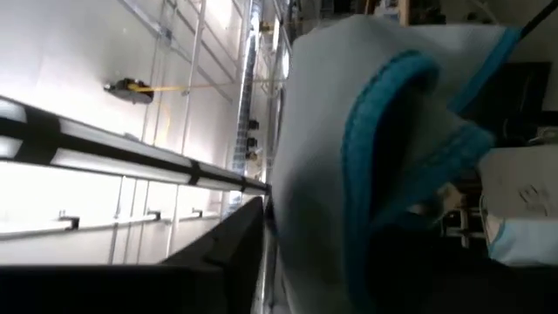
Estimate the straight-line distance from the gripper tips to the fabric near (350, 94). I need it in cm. About 4.8cm straight-line.
